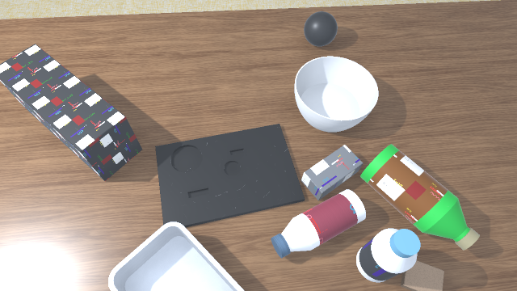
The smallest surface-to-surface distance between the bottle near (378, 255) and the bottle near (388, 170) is 2 inches.
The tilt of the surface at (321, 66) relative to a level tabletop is 79 deg.
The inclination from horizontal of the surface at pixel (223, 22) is 0 deg.
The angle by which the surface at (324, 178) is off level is 0 deg.
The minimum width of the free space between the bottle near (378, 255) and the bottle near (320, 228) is 1 inch.
